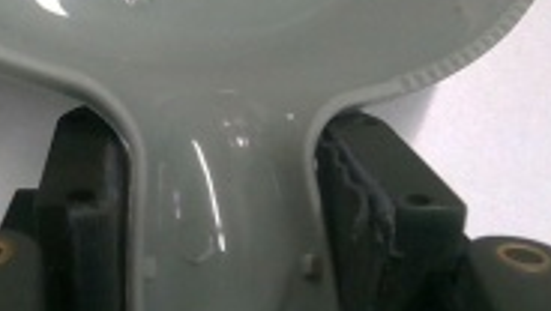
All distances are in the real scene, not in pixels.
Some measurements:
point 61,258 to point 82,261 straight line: 0.3 cm.
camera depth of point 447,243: 8.3 cm.
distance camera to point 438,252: 8.3 cm.
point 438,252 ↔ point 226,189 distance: 3.2 cm.
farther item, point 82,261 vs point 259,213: Point 259,213.
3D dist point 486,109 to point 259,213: 9.5 cm.
